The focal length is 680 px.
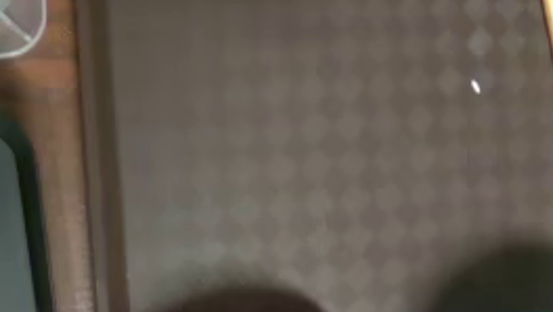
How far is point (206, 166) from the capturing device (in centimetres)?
30.6

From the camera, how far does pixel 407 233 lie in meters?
0.336

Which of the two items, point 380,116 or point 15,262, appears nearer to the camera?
point 15,262

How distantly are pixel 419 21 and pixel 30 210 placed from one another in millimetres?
203

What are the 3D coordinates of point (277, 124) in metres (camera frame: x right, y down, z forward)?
(-0.001, -0.014, 0.317)

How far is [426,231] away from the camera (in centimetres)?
33.9

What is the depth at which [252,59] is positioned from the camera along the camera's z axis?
314mm

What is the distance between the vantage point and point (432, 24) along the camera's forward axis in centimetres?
34.2

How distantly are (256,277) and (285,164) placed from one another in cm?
5.4

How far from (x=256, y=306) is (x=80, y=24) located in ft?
0.489

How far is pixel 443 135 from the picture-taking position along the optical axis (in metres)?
0.342

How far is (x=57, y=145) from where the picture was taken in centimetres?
28.6

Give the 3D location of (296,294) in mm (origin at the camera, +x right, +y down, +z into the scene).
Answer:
(8, 64, 318)

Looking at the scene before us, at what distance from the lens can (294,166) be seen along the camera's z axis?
0.319 meters

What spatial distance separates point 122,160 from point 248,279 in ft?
0.259

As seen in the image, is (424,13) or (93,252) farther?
(424,13)

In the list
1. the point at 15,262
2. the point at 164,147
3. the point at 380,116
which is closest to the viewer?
the point at 15,262

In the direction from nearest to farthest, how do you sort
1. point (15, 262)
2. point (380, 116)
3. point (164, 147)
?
point (15, 262), point (164, 147), point (380, 116)

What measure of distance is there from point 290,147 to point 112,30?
0.097 metres

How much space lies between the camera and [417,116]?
13.33 inches

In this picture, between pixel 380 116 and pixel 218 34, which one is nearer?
pixel 218 34

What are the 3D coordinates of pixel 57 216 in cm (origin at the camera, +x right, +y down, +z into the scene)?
(-9.5, 2.6, 28.5)
